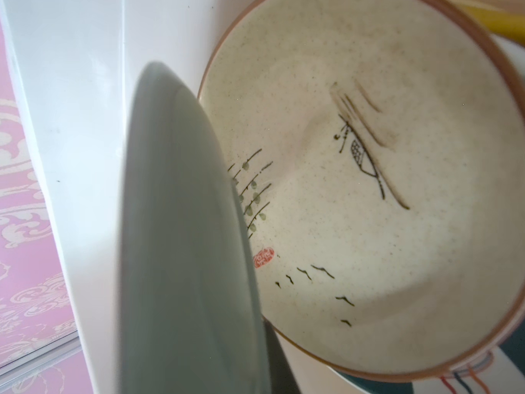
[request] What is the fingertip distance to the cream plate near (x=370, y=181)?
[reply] about 8.7 cm
